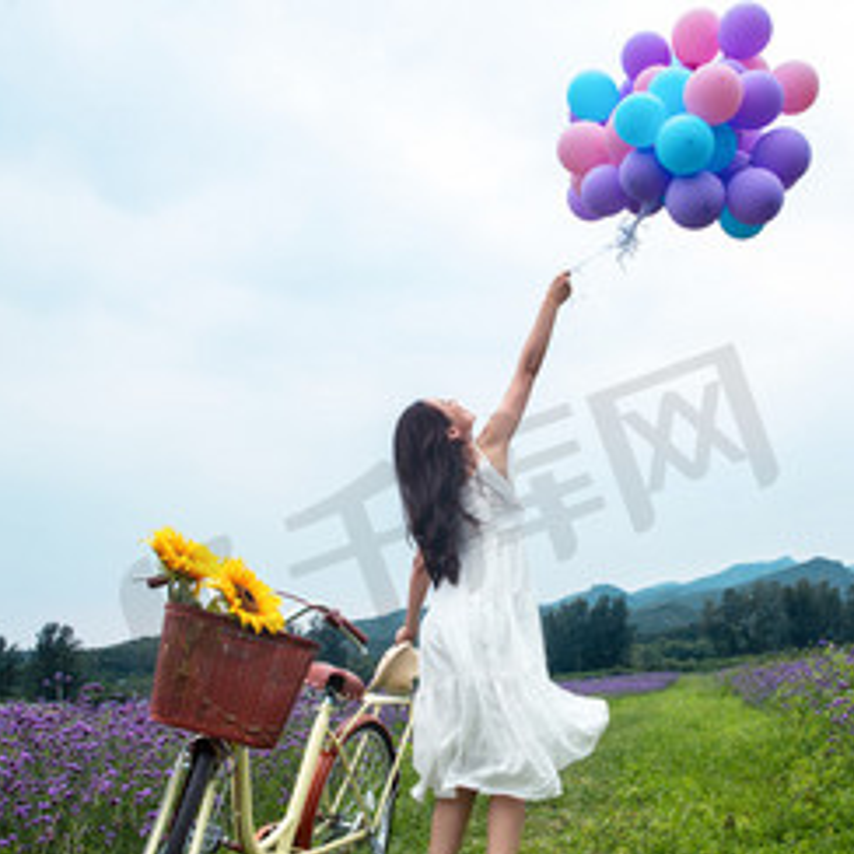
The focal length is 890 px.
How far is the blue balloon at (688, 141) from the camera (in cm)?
365.8
